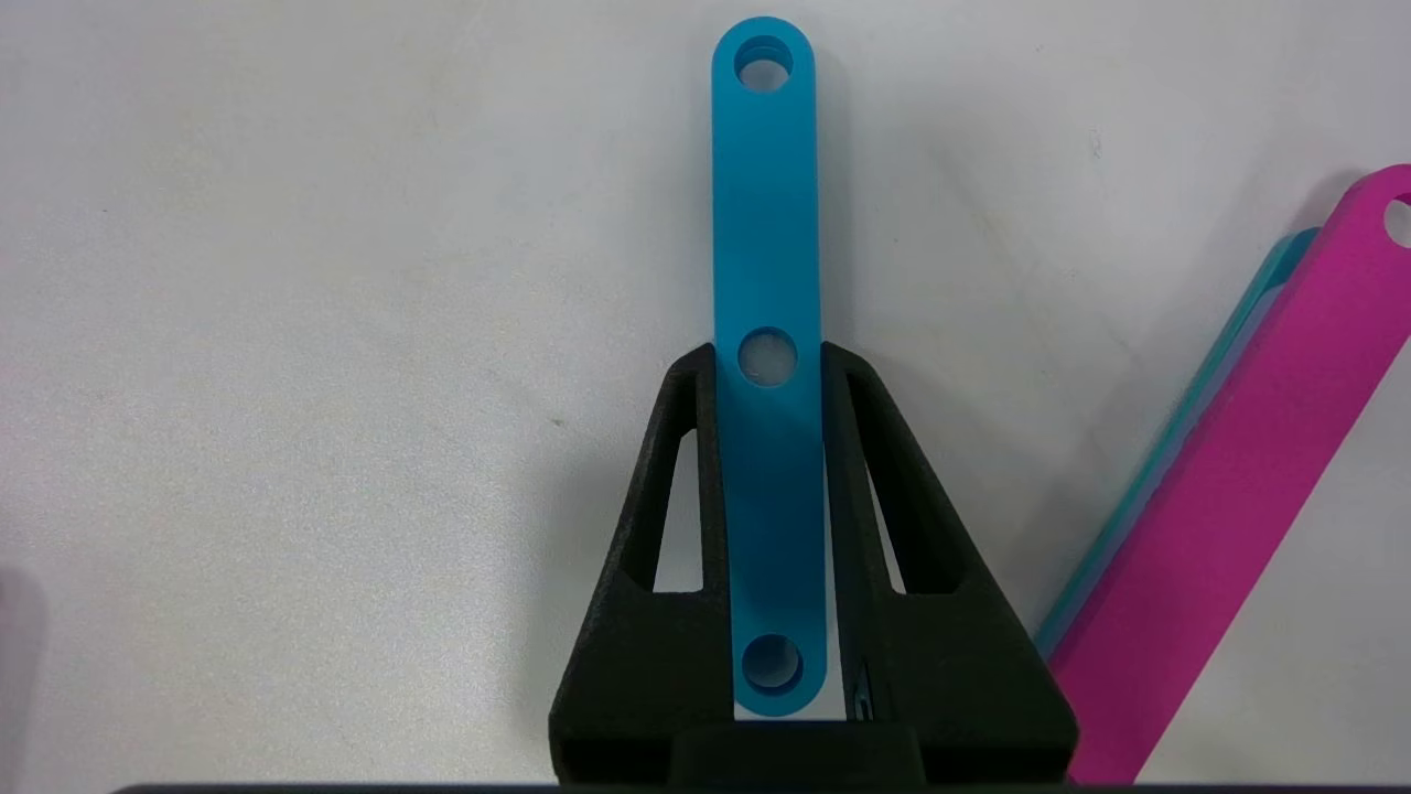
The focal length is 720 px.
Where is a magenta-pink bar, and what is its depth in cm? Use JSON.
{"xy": [1133, 652], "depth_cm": 10.6}
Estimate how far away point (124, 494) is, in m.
0.116
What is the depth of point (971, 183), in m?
0.120
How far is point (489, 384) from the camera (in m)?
0.118
